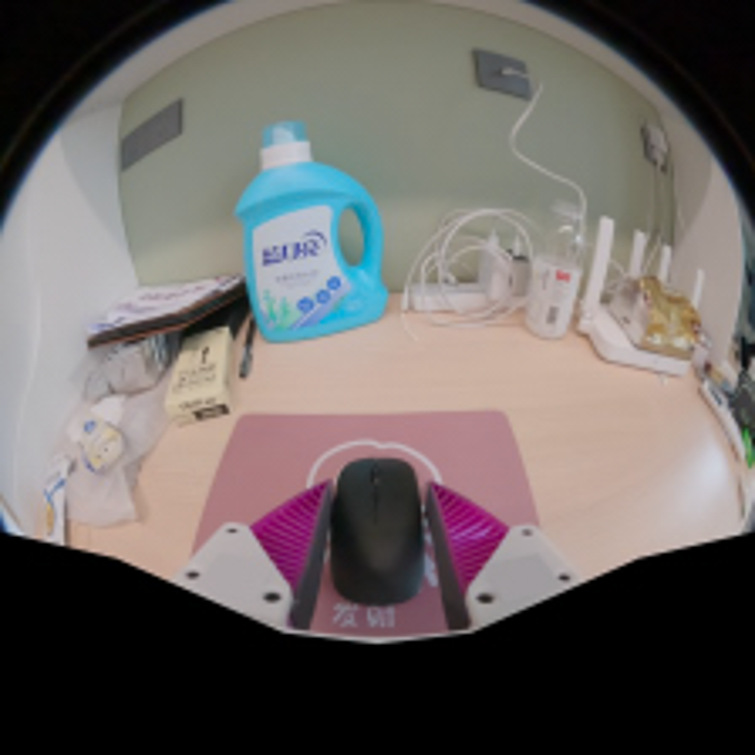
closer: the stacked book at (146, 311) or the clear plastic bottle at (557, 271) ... the clear plastic bottle
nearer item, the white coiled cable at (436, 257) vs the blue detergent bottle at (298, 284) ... the blue detergent bottle
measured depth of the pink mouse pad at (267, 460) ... 23.4 cm
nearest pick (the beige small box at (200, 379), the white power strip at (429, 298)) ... the beige small box
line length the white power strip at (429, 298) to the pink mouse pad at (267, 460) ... 29.8 cm
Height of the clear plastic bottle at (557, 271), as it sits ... 16.3 cm
